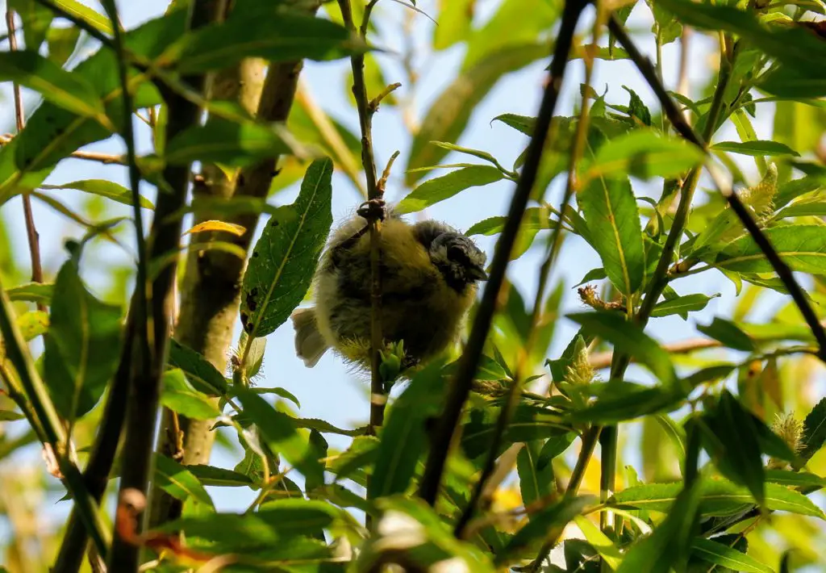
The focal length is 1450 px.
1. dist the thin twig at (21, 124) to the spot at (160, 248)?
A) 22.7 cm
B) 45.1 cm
A) 22.7 cm
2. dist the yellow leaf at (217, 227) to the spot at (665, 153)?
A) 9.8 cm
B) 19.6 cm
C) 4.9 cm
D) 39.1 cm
B) 19.6 cm
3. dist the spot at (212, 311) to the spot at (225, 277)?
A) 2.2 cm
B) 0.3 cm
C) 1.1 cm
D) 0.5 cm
A) 2.2 cm
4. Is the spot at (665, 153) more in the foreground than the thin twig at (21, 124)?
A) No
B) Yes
B) Yes
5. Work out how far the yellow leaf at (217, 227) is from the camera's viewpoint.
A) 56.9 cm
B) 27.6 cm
A) 56.9 cm
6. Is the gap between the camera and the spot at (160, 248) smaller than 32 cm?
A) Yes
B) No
B) No
